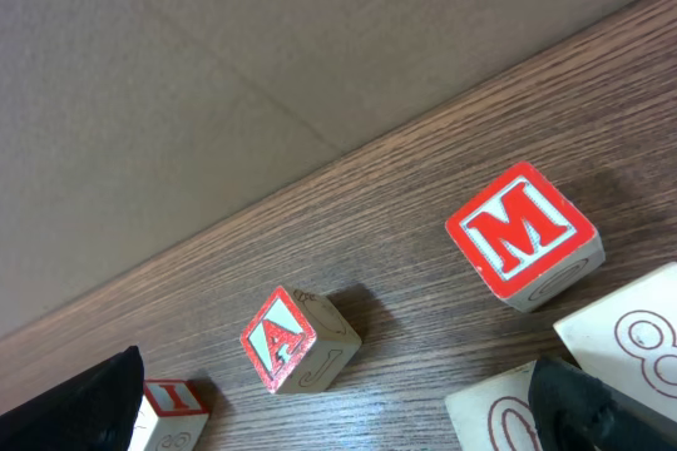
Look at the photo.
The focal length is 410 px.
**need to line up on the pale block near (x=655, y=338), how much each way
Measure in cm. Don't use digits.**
right: seven centimetres, up: one centimetre

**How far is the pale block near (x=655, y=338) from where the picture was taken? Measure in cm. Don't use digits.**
nine centimetres

